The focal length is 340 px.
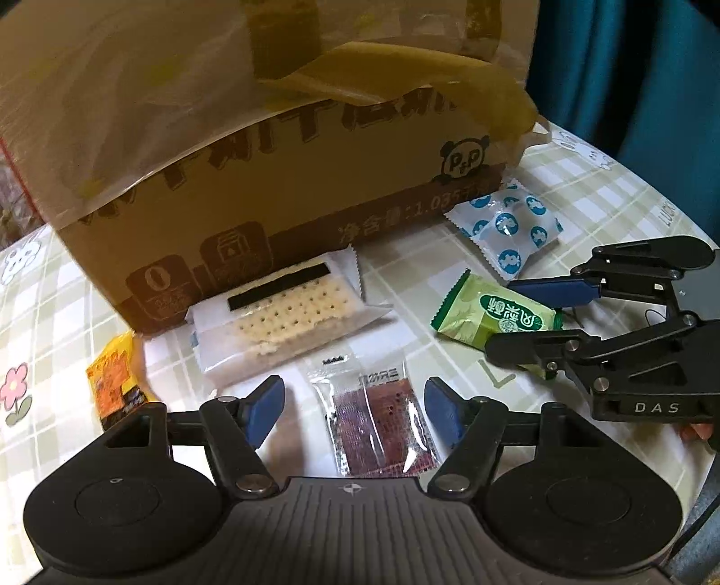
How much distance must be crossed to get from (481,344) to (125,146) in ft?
0.611

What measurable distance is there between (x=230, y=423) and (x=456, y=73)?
17.4cm

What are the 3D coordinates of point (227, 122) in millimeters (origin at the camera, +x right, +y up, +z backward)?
(-51, 72, -111)

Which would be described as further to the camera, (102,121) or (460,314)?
(460,314)

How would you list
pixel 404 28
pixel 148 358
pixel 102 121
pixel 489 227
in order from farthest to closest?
1. pixel 489 227
2. pixel 148 358
3. pixel 404 28
4. pixel 102 121

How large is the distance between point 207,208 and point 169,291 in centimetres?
5.1

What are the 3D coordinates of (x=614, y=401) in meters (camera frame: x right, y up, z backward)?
(0.099, -0.037, -0.099)

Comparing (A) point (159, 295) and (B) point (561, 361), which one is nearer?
(B) point (561, 361)

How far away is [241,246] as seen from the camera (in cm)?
16.1

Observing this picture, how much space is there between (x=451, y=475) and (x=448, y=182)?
186mm

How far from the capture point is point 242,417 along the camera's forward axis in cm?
9.5

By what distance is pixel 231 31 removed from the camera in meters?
0.083

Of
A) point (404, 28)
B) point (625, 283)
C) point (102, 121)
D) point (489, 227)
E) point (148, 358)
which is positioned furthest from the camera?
point (489, 227)

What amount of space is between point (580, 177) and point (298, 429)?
378 millimetres

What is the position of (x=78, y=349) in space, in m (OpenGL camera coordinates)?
(-0.184, -0.028, -0.162)

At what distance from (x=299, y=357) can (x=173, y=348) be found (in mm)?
73

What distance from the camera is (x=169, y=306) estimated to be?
6.39 inches

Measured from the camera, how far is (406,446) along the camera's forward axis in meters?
0.140

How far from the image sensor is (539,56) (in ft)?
1.445

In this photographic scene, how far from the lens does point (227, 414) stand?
87 mm

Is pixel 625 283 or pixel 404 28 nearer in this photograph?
pixel 404 28

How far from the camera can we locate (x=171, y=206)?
125 mm

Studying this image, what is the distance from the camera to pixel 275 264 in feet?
0.600
